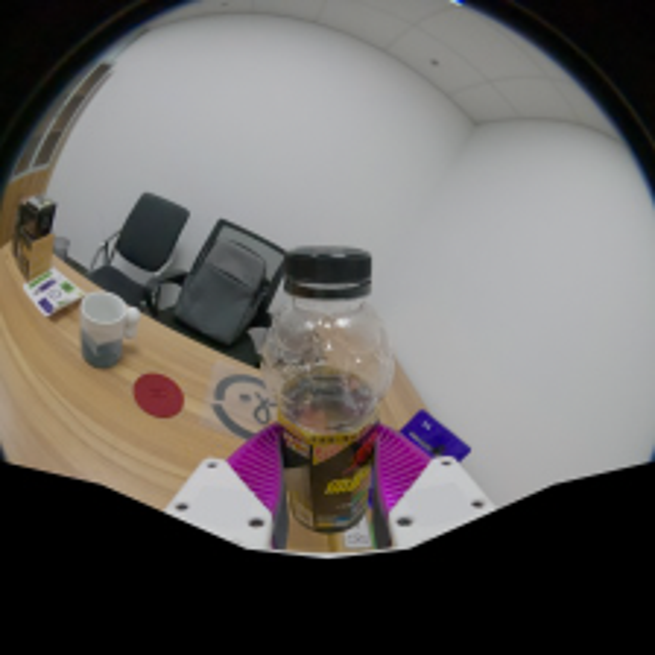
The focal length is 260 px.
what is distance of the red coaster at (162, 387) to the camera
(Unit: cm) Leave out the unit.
34
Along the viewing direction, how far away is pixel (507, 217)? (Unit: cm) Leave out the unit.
92
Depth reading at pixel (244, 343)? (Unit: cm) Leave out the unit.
115
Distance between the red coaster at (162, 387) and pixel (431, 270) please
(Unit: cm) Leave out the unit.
133
